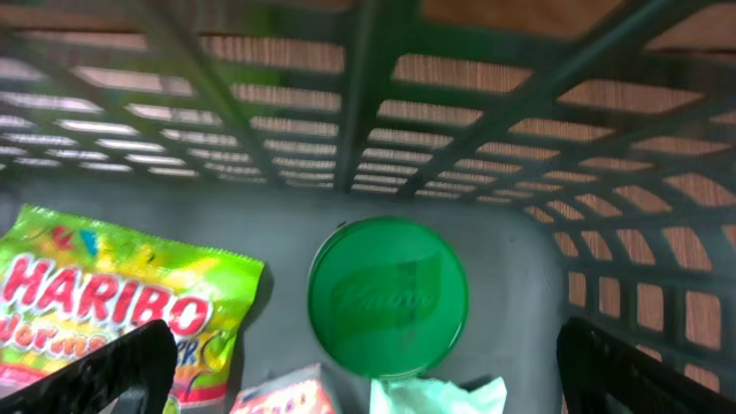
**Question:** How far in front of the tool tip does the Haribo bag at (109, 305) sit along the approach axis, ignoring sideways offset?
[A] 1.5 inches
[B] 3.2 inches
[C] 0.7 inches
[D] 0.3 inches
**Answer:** [B]

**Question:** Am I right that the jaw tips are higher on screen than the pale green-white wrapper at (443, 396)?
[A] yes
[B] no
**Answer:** [A]

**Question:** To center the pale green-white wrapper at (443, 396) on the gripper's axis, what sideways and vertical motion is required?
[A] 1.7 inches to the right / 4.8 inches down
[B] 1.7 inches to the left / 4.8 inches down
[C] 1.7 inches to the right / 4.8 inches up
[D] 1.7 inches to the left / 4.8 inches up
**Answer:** [A]

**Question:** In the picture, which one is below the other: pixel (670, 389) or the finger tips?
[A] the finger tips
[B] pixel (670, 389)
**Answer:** [B]

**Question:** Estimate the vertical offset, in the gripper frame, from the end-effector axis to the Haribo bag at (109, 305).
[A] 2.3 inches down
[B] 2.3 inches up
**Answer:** [A]

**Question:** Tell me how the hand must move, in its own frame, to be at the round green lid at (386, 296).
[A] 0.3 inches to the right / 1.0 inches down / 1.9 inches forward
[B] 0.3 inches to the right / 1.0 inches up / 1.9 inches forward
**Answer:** [A]

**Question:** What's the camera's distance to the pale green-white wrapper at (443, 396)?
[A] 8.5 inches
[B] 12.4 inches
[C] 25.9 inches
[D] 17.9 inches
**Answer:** [A]

